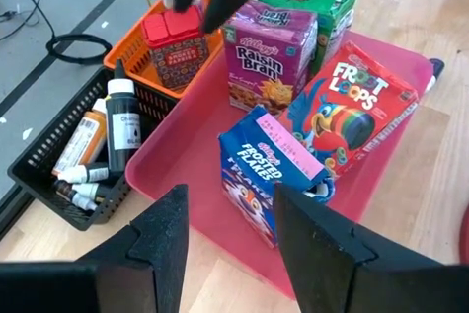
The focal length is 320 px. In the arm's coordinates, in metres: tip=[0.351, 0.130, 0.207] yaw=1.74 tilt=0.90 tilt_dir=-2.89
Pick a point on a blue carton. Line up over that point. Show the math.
Blue carton: pixel (266, 158)
Spot straight below the gripper: (235, 281)
Offset right in the picture ≈ 0.025 m
Offset up in the picture ≈ 0.060 m
Picture right, in the arm's axes = (cos(yaw), sin(yaw)) = (cos(1.74), sin(1.74)) = (-0.168, 0.986)
Picture up, in the arm's axes = (-sin(yaw), cos(yaw)) = (-0.986, -0.168)
Move = offset right · picture right + offset up · picture up = 0.025 · (-0.168, 0.986) + 0.060 · (-0.986, -0.168) = (-0.063, 0.015) m
New position = tip + move = (0.351, 0.130) + (-0.063, 0.015) = (0.288, 0.145) m
Distance to move = √((-0.063)² + 0.015²) = 0.065 m
Lined up already (within 0.02 m)? 0.065 ≥ 0.02, so no
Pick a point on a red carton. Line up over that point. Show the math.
Red carton: pixel (355, 102)
Spot straight below the gripper: (235, 281)
Offset right in the picture ≈ 0.108 m
Offset up in the picture ≈ 0.124 m
Picture right, in the arm's axes = (cos(yaw), sin(yaw)) = (cos(1.74), sin(1.74)) = (-0.168, 0.986)
Picture up, in the arm's axes = (-sin(yaw), cos(yaw)) = (-0.986, -0.168)
Move = offset right · picture right + offset up · picture up = 0.108 · (-0.168, 0.986) + 0.124 · (-0.986, -0.168) = (-0.140, 0.086) m
New position = tip + move = (0.351, 0.130) + (-0.140, 0.086) = (0.211, 0.216) m
Distance to move = √((-0.140)² + 0.086²) = 0.164 m
Lined up already (within 0.02 m)? 0.164 ≥ 0.02, so no
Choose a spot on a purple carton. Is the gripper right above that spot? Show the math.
Purple carton: pixel (270, 33)
Spot straight below the gripper: (235, 281)
Offset right in the picture ≈ 0.040 m
Offset up in the picture ≈ 0.169 m
Picture right, in the arm's axes = (cos(yaw), sin(yaw)) = (cos(1.74), sin(1.74)) = (-0.168, 0.986)
Picture up, in the arm's axes = (-sin(yaw), cos(yaw)) = (-0.986, -0.168)
Move = offset right · picture right + offset up · picture up = 0.040 · (-0.168, 0.986) + 0.169 · (-0.986, -0.168) = (-0.173, 0.011) m
New position = tip + move = (0.351, 0.130) + (-0.173, 0.011) = (0.178, 0.141) m
Distance to move = √((-0.173)² + 0.011²) = 0.173 m
Lined up (within 0.02 m)? 0.173 ≥ 0.02, so no
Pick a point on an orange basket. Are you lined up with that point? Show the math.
Orange basket: pixel (129, 50)
Spot straight below the gripper: (235, 281)
Offset right in the picture ≈ -0.110 m
Offset up in the picture ≈ 0.250 m
Picture right, in the arm's axes = (cos(yaw), sin(yaw)) = (cos(1.74), sin(1.74)) = (-0.168, 0.986)
Picture up, in the arm's axes = (-sin(yaw), cos(yaw)) = (-0.986, -0.168)
Move = offset right · picture right + offset up · picture up = -0.110 · (-0.168, 0.986) + 0.250 · (-0.986, -0.168) = (-0.228, -0.150) m
New position = tip + move = (0.351, 0.130) + (-0.228, -0.150) = (0.123, -0.020) m
Distance to move = √((-0.228)² + (-0.150)²) = 0.273 m
Lined up (within 0.02 m)? 0.273 ≥ 0.02, so no
